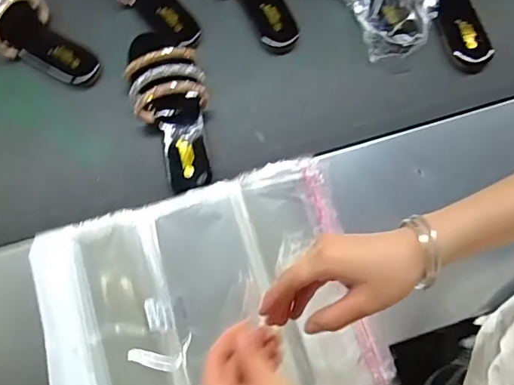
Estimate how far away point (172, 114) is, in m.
0.61
